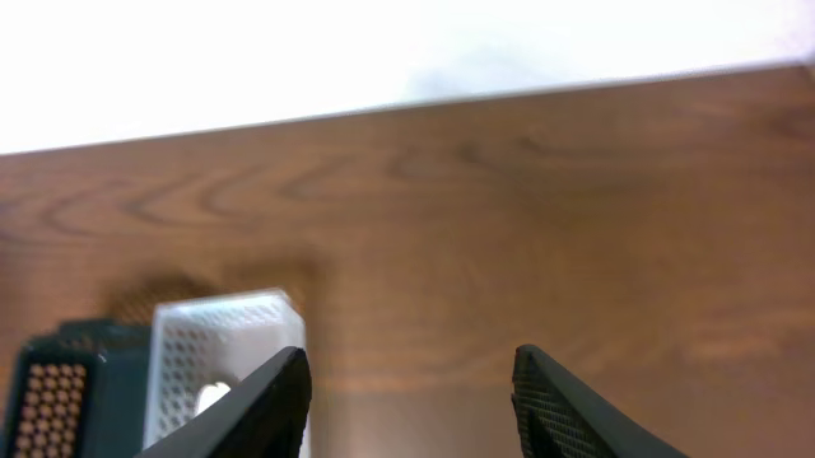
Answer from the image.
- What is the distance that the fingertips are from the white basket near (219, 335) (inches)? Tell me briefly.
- About 16.8 inches straight-line.
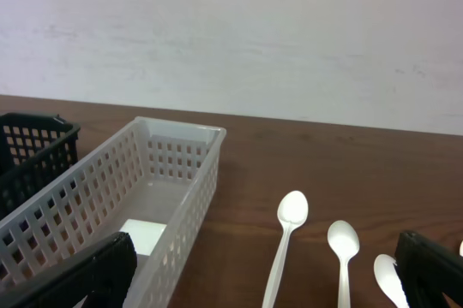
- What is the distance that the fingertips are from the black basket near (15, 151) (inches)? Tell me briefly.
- About 16.5 inches straight-line.
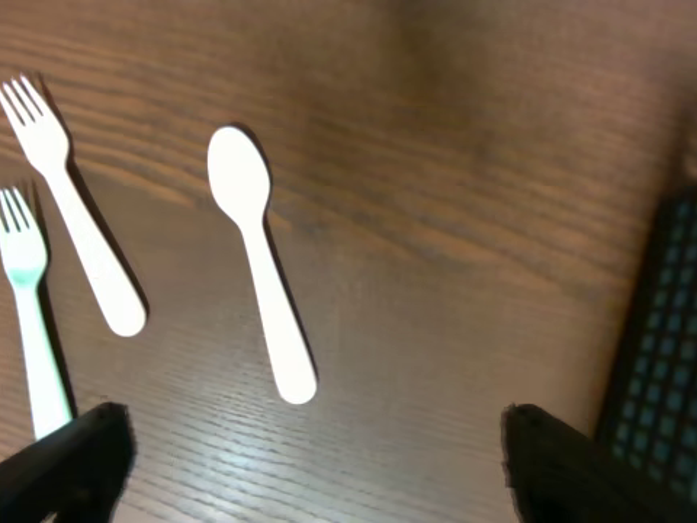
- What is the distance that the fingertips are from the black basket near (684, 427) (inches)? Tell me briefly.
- About 7.8 inches straight-line.
